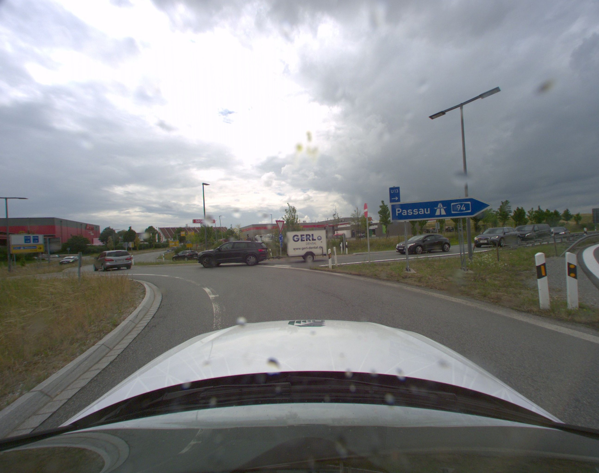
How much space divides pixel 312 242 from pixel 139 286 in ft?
31.6

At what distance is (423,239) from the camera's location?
16.3m

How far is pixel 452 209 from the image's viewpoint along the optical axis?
28.0 ft

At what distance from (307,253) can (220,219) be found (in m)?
43.3

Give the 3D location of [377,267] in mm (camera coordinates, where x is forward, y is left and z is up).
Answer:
(9966, -3281, -1420)

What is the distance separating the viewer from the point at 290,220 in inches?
1302

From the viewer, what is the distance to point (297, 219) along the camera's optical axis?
110ft

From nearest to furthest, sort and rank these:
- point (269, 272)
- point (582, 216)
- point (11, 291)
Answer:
point (11, 291) → point (269, 272) → point (582, 216)

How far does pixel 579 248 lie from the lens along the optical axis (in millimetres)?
13287

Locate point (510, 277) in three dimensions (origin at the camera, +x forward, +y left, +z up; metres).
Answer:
(6.89, -6.35, -1.28)

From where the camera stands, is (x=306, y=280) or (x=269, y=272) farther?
(x=269, y=272)

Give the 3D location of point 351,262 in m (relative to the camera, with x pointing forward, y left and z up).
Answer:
(12.85, -2.75, -1.54)

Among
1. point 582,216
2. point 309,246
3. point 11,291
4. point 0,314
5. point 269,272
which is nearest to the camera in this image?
point 0,314

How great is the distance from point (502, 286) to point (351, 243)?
26597 mm

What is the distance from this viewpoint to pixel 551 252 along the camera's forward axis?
12.0 meters

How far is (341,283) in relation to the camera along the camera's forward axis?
734 centimetres

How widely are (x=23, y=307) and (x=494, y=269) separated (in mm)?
13366

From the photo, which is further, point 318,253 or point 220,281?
point 318,253

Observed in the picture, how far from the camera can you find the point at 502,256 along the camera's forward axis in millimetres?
11543

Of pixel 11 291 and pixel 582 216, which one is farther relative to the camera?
pixel 582 216

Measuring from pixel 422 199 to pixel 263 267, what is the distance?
865 cm

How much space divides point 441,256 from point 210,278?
42.3ft

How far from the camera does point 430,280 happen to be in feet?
22.7
